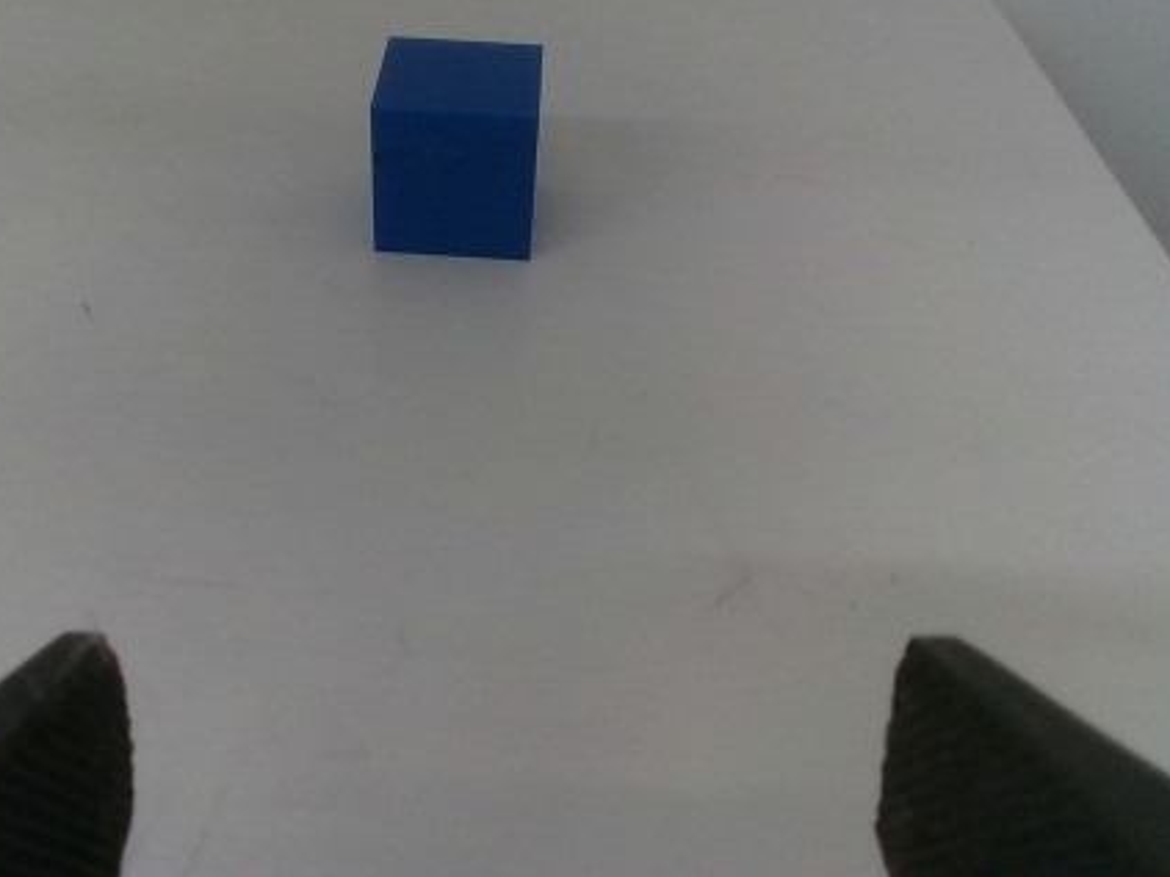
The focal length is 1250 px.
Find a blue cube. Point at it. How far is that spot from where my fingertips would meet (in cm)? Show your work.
Where the fingertips would meet: pixel (518, 715), depth ≈ 11.9 cm
Blue cube: pixel (457, 92), depth ≈ 39.0 cm
Ahead = object depth - fingertip depth = 39.0 - 11.9 = 27.1 cm
Right of the fingertips ≈ -0.4 cm
Down from the fingertips ≈ -12.2 cm
Distance = √(ahead² + right² + down²) = √(27.1² + (-0.4)² + (-12.2)²) = 29.7 cm
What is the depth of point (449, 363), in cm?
37.2
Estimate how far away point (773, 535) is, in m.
0.32
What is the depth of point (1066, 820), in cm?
8.9
